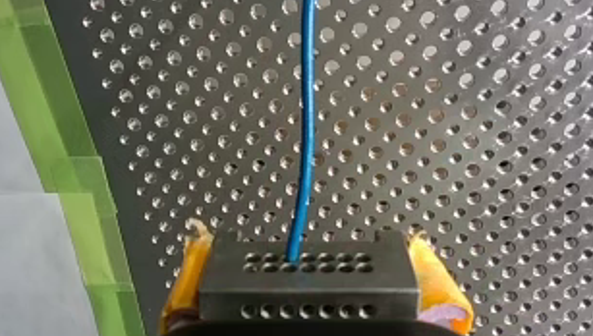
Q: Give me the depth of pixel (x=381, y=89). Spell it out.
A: Thirty-seven centimetres
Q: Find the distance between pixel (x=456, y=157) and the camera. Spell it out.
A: Thirty-eight centimetres
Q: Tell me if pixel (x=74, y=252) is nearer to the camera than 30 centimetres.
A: No
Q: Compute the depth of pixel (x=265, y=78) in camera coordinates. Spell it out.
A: Thirty-seven centimetres
